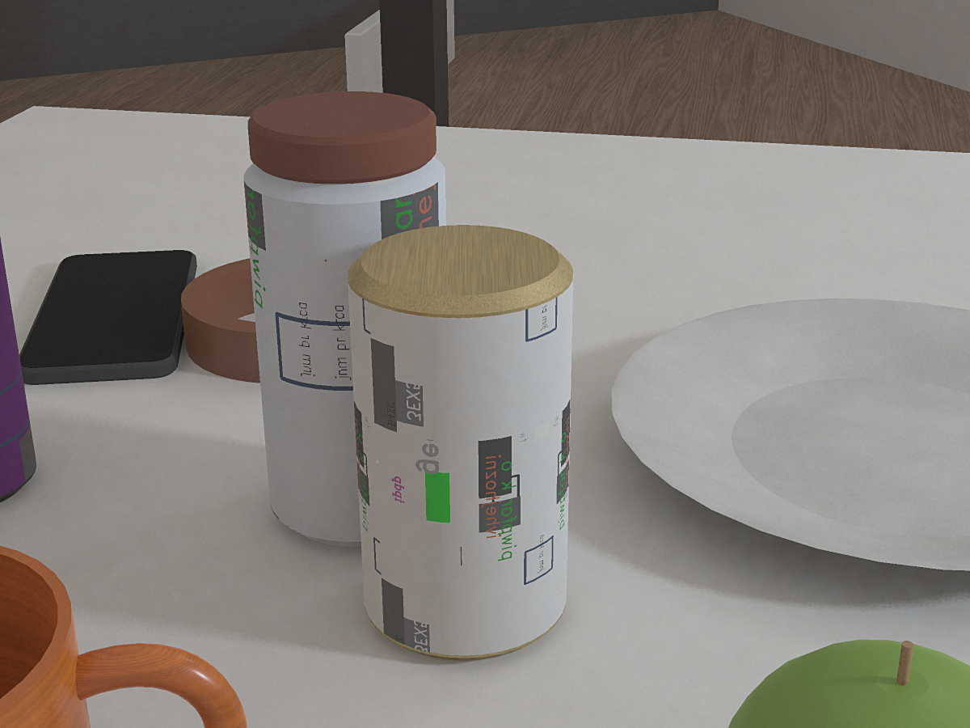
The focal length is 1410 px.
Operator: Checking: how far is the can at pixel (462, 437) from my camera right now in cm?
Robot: 39.9
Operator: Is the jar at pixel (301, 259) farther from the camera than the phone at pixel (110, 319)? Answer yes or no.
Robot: No.
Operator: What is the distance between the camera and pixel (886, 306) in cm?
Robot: 63.9
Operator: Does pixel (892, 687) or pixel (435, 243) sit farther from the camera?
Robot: pixel (435, 243)
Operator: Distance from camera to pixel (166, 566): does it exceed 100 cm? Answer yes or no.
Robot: No.
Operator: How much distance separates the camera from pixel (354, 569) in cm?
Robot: 48.3
